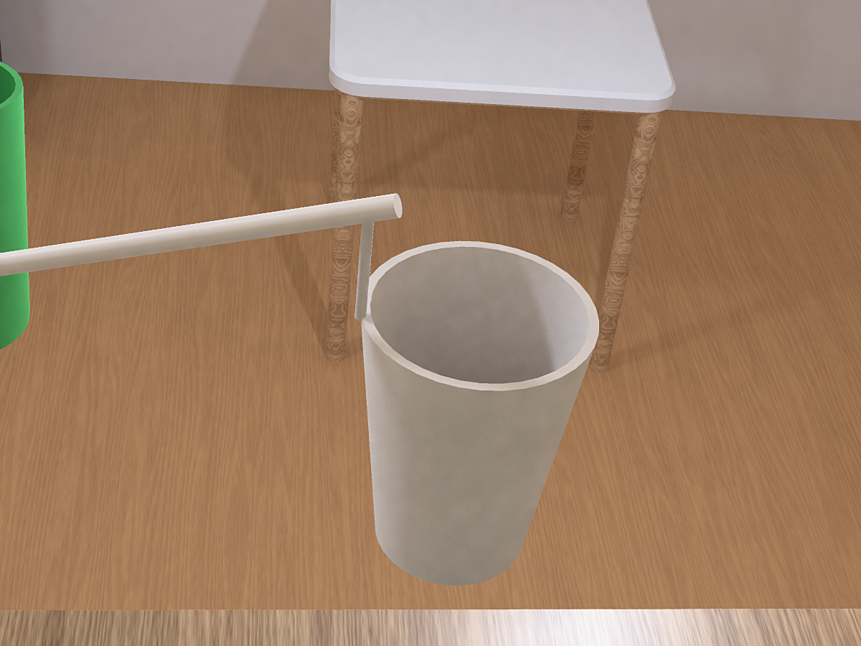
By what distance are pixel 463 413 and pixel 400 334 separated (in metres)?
0.06

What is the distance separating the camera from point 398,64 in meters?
1.92

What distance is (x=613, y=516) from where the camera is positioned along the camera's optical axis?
1.98 m

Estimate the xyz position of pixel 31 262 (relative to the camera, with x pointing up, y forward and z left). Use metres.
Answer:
(0.018, 0.454, 0.118)

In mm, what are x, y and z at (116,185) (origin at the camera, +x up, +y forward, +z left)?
(221, 2466, 505)

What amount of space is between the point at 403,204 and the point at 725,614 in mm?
1625

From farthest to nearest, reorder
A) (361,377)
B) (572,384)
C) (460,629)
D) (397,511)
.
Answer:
(361,377)
(460,629)
(397,511)
(572,384)

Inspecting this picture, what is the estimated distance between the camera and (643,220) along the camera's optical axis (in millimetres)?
2522

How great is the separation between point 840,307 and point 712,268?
20.7 cm

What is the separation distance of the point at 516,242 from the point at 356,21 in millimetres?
566

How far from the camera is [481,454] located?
0.45m

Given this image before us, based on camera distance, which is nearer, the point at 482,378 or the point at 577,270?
the point at 482,378

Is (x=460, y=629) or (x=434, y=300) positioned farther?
(x=460, y=629)

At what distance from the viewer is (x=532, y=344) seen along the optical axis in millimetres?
488

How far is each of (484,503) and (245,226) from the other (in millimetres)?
111

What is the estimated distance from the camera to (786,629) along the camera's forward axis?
3.037ft

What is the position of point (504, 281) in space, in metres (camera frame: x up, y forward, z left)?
(0.013, 0.483, -0.023)

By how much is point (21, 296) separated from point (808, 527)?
1.50 metres

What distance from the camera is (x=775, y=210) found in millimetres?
2582

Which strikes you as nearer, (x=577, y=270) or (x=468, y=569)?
(x=468, y=569)

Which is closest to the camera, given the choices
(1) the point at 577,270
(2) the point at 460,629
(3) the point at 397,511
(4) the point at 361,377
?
(3) the point at 397,511

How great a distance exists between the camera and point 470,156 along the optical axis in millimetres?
2630

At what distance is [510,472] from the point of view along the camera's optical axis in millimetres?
455
